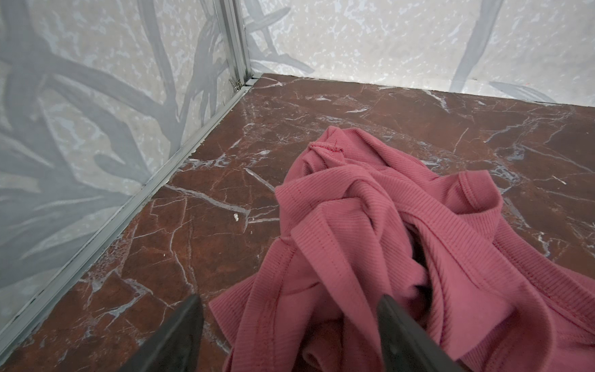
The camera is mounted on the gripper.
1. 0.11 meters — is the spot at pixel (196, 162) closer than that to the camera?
nope
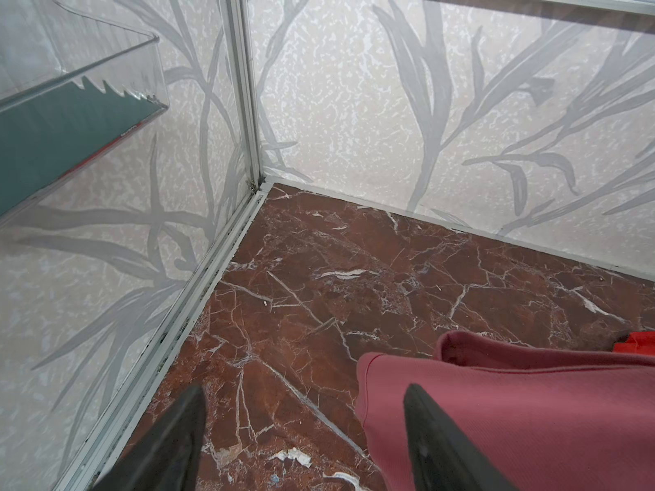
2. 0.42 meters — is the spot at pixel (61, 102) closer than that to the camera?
yep
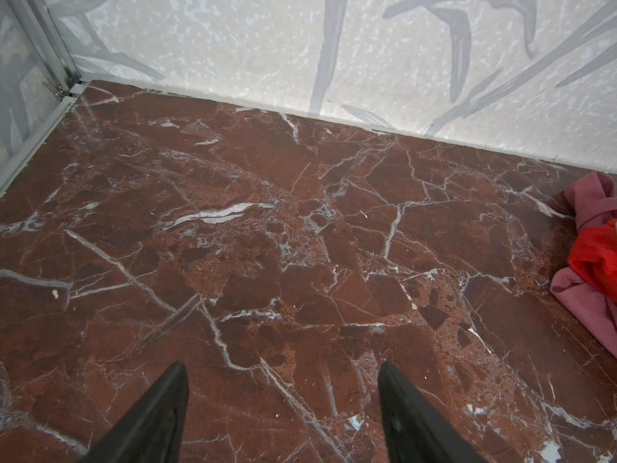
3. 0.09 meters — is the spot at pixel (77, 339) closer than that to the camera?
nope
